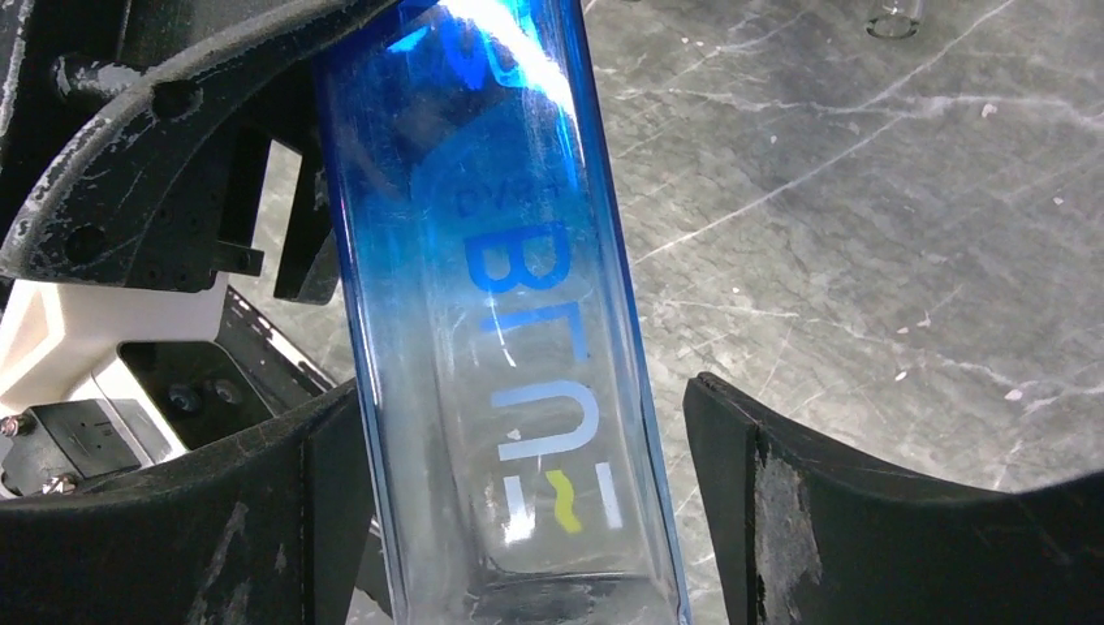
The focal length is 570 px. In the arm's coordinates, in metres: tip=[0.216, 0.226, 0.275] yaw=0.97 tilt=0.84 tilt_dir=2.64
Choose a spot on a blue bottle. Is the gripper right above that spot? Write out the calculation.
Blue bottle: pixel (526, 520)
Where the gripper would land: (540, 380)
Offset right in the picture ≈ 0.003 m
Offset up in the picture ≈ -0.022 m
Picture right, in the arm's axes = (cos(yaw), sin(yaw)) = (cos(0.97), sin(0.97)) = (0.565, 0.825)
Picture up, in the arm's axes = (-sin(yaw), cos(yaw)) = (-0.825, 0.565)
Move = offset right * picture right + offset up * picture up = 0.003 * (0.565, 0.825) + (-0.022) * (-0.825, 0.565) = (0.020, -0.010) m
Target = tip + move = (0.216, 0.226) + (0.020, -0.010) = (0.236, 0.216) m
Distance to move = sqrt(0.020^2 + (-0.010)^2) = 0.022 m
Lined up (within 0.02 m)? 0.022 >= 0.02, so no
